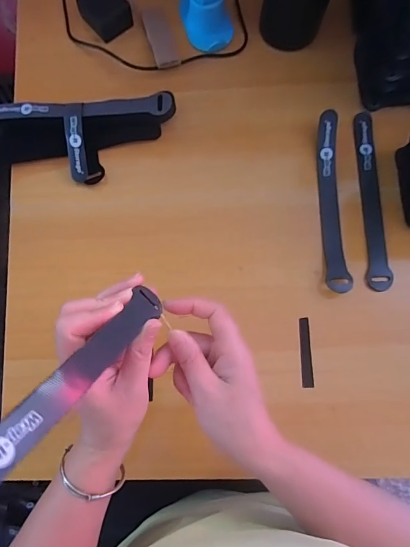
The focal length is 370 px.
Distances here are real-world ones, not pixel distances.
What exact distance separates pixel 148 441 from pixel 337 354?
218 millimetres

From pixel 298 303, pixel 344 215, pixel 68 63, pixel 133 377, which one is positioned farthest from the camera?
pixel 68 63

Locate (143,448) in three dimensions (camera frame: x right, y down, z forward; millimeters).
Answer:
(-67, 190, 376)

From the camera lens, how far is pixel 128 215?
42.9 cm

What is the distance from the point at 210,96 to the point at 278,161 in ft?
0.39

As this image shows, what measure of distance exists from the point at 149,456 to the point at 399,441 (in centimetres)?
25.2

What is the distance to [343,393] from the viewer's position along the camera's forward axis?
38.5cm

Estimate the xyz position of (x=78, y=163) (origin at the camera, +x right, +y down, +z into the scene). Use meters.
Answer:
(-0.146, -0.121, 0.428)

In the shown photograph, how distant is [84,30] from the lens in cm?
51.3

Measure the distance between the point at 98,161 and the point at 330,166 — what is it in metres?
0.26

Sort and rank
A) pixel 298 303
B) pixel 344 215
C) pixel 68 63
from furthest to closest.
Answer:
1. pixel 68 63
2. pixel 344 215
3. pixel 298 303

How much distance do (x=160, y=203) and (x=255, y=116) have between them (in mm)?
156

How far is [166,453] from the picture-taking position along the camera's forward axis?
37.3cm

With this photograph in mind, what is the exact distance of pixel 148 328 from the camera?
25.3 cm

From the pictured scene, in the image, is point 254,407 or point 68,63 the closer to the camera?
point 254,407

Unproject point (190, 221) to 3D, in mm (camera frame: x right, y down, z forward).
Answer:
(-19, -55, 431)

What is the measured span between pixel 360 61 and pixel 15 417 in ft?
1.75

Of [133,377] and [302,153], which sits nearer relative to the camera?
[133,377]

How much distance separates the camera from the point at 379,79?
1.530 feet

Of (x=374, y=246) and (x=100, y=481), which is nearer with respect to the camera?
(x=100, y=481)

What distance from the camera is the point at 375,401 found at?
0.38m

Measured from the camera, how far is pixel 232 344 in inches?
10.74

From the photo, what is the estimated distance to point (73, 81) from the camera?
490 mm
